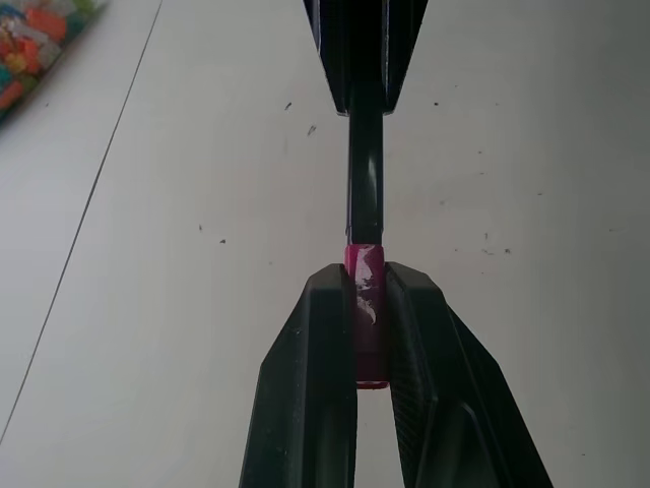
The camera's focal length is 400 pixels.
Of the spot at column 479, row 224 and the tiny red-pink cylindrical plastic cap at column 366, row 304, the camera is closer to the tiny red-pink cylindrical plastic cap at column 366, row 304.
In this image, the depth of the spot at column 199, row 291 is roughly 18.6 cm.
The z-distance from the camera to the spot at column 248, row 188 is 20.5 cm.
